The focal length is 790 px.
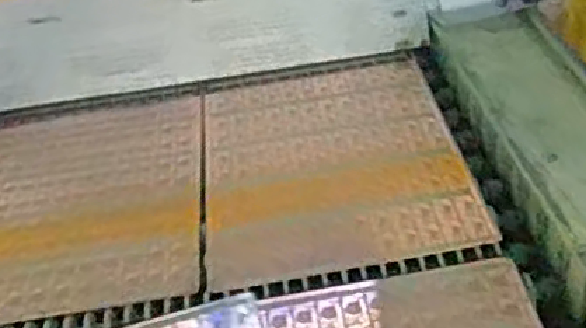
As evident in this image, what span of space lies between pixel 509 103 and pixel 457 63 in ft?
0.415

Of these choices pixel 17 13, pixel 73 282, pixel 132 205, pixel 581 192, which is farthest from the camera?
pixel 17 13

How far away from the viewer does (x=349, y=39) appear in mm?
1159

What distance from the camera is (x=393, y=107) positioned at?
1.061 meters

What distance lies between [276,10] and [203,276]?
18.28 inches

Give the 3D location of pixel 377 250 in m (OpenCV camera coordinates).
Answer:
(0.090, 0.091, 0.833)

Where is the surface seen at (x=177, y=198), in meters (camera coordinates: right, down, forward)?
(-0.138, 0.041, 0.956)

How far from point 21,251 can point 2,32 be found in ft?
1.204

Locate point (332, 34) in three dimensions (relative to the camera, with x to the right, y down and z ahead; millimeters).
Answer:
(59, -189, 1158)

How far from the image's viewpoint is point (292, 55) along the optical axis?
1.178m

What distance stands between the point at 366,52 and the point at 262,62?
0.154 m

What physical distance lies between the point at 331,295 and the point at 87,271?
0.268 metres

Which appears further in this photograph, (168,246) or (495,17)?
(495,17)

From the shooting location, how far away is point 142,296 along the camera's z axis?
2.704ft

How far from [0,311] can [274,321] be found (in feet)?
0.938

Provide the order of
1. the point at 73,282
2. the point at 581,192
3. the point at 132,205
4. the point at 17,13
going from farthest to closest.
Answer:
the point at 17,13 → the point at 132,205 → the point at 73,282 → the point at 581,192

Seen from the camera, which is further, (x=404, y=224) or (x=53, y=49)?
(x=53, y=49)

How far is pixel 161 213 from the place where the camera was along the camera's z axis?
936 mm

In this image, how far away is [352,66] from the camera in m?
1.180

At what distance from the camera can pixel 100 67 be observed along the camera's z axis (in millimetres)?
1169

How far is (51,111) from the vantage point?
46.39 inches

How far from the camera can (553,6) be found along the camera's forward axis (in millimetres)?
1205

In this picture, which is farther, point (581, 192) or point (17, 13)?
point (17, 13)
